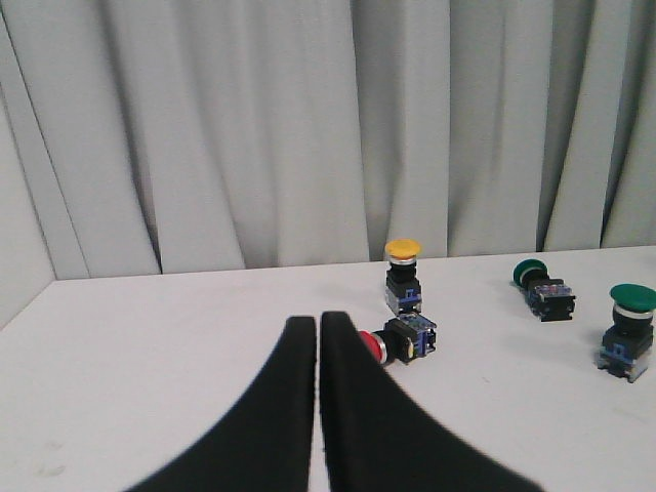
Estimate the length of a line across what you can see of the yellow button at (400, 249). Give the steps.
Real size ≈ 3.6 cm
Endpoints: (385, 249), (420, 249)
Size in pixels = 420 - 385 = 35 px
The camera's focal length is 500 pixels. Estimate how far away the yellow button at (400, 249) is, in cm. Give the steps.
Depth = focal length * real size / size in pixels = 500 * 3.6 / 35 = 51.4 cm
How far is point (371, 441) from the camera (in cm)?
7.2
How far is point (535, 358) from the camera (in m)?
0.466
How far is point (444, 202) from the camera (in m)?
0.650
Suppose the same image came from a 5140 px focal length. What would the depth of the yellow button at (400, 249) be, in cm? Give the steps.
Depth = focal length * real size / size in pixels = 5140 * 3.6 / 35 = 528.7 cm
